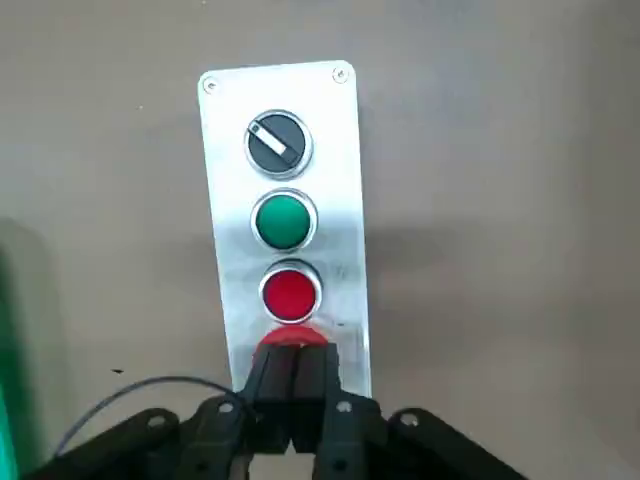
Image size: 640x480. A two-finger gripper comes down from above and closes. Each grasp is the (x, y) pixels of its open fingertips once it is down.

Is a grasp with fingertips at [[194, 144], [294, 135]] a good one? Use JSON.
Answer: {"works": false, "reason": "misses"}

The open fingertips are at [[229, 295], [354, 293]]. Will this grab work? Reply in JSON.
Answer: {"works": true}

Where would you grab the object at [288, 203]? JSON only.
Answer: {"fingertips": [[221, 273], [361, 272]]}

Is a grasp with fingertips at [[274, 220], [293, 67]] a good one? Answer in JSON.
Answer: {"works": false, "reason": "blocked"}

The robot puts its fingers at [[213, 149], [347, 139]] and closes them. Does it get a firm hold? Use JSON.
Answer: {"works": true}

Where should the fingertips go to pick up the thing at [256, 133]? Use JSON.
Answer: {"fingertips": [[240, 186], [319, 104]]}

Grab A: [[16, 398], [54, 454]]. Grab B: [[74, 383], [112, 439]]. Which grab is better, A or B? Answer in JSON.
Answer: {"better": "B", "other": "misses"}

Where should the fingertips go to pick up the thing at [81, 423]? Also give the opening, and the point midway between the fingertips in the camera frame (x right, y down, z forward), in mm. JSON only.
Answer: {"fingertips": [[83, 396], [109, 422]], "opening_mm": 27, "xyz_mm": [-161, 118, 273]}

